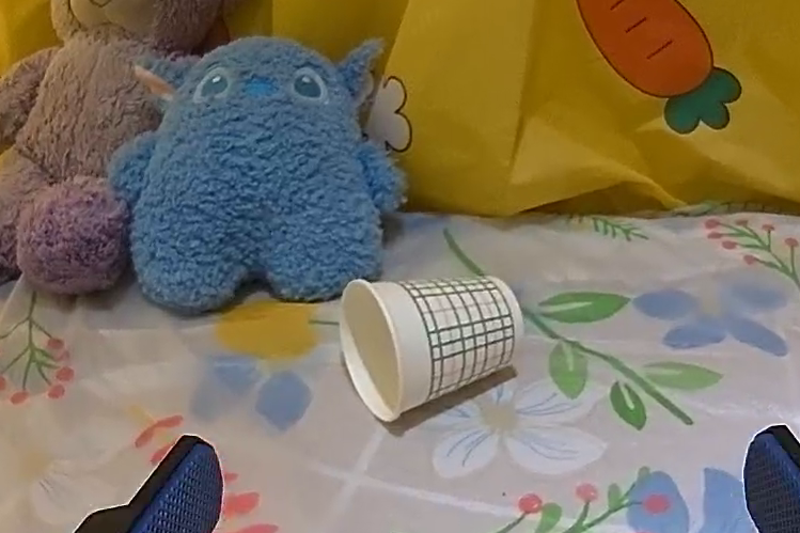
### Sweeping your eyes across this photo in one direction, from which side, right or left, should you start so that the white paper cup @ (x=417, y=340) is seen before the blue plush monster?
right

### To wedge a folded napkin into the gap between the blue plush monster and the white paper cup, which side of the white paper cup should it go against, from the camera's view: left or right?
left

